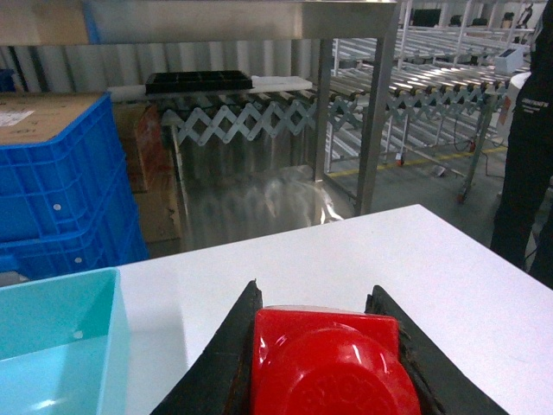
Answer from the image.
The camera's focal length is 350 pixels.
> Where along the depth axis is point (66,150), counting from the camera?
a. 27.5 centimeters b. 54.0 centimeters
b.
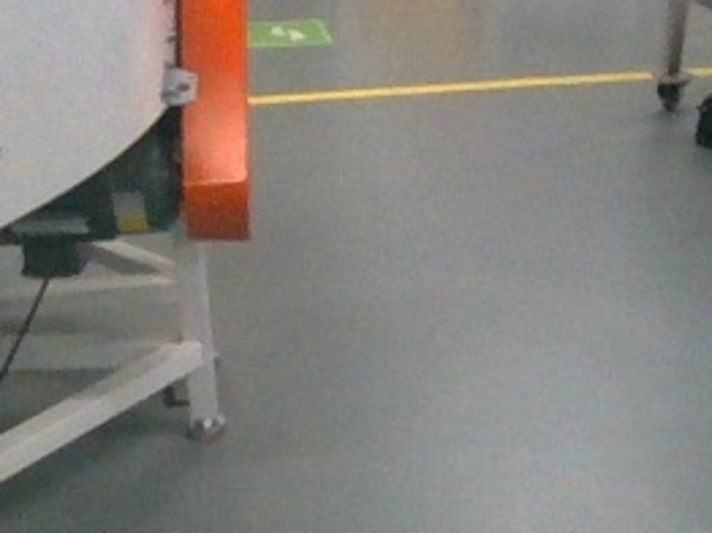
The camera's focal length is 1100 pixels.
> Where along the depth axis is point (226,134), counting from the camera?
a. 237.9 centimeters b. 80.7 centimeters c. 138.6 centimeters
c.
